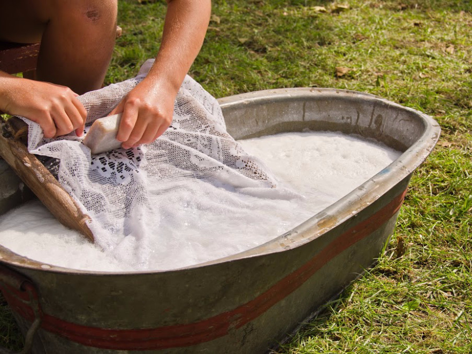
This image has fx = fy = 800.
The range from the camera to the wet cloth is 134 cm.
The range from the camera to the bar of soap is 121 cm.
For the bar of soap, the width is 5 cm.
